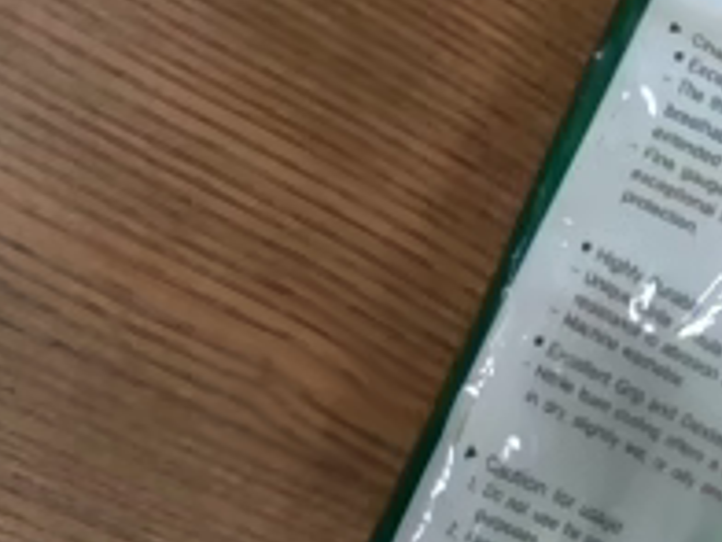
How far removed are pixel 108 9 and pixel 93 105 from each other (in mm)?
14

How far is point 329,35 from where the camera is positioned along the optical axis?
185 mm

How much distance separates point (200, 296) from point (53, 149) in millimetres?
30

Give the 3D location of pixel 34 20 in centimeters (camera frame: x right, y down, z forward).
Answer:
(-4.7, -3.5, 18.1)

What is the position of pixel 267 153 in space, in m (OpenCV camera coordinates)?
(-0.014, -0.017, 0.183)

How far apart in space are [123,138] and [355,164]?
0.03 meters

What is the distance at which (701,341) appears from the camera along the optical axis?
0.591 ft

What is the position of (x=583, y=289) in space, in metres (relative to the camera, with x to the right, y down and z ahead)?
(0.034, 0.003, 0.180)

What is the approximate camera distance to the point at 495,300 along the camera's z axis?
0.597 ft

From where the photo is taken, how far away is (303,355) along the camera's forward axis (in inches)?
7.17

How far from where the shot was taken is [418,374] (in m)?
0.18

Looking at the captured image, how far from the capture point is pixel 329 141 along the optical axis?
18.4cm

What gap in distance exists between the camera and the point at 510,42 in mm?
187

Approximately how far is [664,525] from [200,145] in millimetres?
91

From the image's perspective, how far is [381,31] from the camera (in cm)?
18.5

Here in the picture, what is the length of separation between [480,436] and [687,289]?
0.04 meters

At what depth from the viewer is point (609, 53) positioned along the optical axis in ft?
0.60

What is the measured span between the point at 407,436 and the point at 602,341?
1.31 inches
